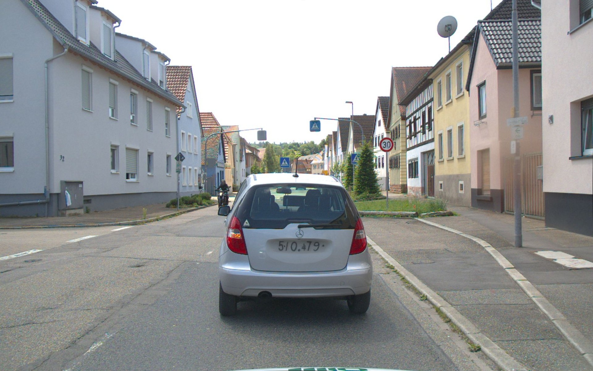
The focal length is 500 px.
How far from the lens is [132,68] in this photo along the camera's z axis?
29209 mm

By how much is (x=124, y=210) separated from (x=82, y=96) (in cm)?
598

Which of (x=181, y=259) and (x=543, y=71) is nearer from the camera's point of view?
(x=181, y=259)

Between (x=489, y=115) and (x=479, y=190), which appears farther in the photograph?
(x=479, y=190)

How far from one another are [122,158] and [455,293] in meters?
22.2

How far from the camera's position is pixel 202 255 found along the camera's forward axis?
33.6 ft

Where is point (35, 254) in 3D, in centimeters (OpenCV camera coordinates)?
(-565, 146, 1060)

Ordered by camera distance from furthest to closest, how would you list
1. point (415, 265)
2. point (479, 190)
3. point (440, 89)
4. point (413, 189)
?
point (413, 189), point (440, 89), point (479, 190), point (415, 265)

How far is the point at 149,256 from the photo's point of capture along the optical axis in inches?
397

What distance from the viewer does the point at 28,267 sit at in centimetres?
880

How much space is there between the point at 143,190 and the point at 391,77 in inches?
1113

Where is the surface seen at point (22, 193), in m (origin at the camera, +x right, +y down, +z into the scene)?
(-11.04, 0.40, 19.72)

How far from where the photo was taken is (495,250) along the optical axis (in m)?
9.83

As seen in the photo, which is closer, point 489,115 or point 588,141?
point 588,141

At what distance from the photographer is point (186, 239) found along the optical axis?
13164mm

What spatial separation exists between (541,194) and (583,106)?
4136 mm

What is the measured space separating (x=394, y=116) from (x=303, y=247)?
144ft

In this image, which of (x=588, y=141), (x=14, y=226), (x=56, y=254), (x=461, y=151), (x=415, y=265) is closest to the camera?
(x=415, y=265)

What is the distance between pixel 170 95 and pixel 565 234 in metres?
27.4

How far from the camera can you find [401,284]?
761 cm

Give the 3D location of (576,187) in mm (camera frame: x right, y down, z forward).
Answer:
(6371, 108, 11555)

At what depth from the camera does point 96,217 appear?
20.5 m

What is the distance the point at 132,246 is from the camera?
11638 millimetres
